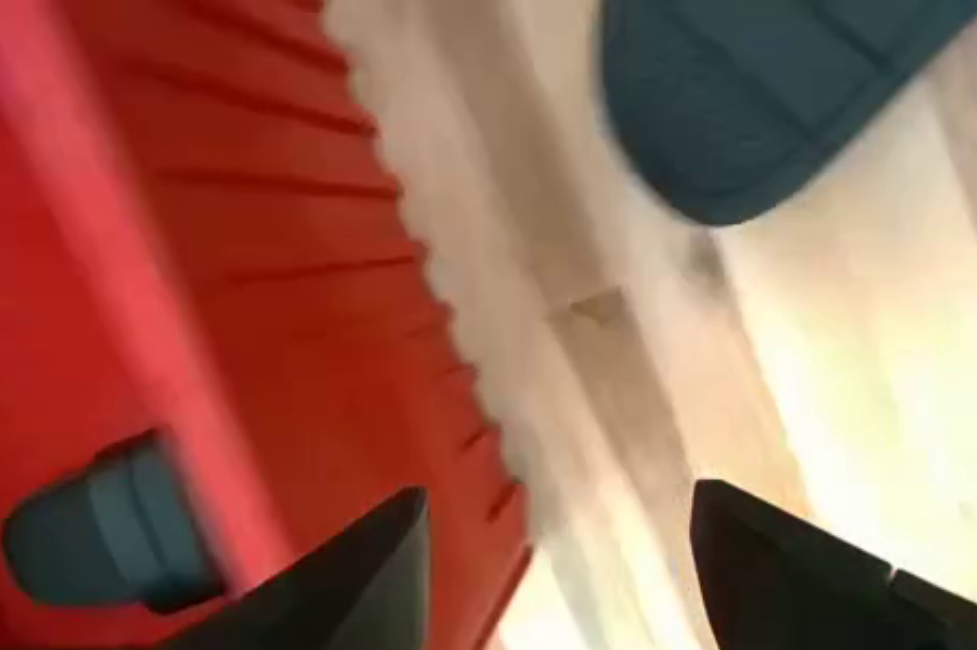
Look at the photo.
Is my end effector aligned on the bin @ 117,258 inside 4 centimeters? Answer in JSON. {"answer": false}
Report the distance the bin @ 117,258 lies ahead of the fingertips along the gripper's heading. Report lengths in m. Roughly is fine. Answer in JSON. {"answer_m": 0.06}
